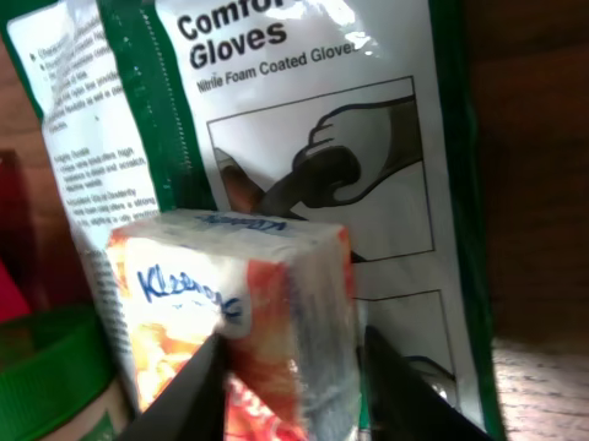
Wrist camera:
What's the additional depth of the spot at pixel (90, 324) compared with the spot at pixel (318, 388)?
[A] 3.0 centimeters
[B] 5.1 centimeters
B
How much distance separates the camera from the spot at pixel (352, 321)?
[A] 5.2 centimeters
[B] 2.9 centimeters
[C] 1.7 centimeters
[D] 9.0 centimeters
D
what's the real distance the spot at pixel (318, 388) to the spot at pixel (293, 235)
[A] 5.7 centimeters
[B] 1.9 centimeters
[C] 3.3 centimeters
C
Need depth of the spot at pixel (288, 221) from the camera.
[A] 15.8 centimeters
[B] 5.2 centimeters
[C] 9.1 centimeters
C
